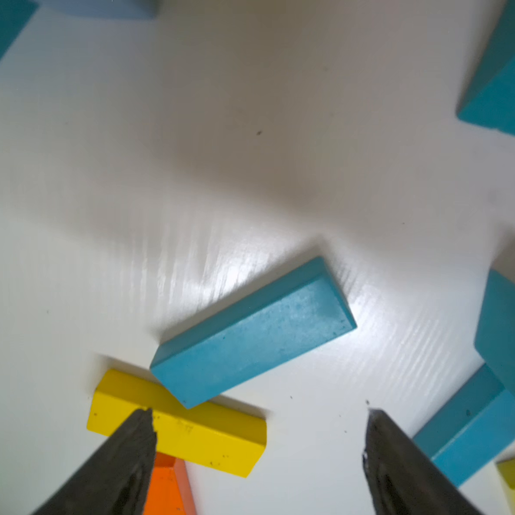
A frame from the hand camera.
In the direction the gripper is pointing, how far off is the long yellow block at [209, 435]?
Approximately 1.3 inches.
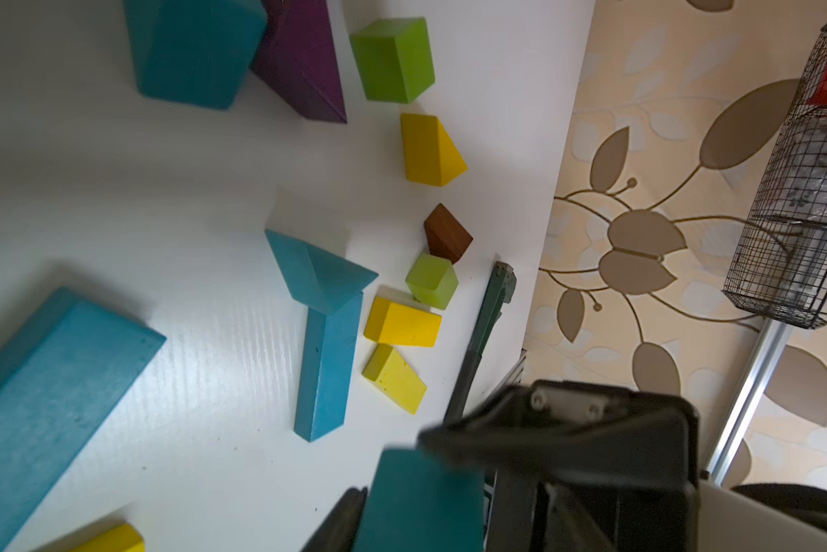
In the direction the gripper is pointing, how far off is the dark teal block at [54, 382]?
Approximately 0.9 inches.
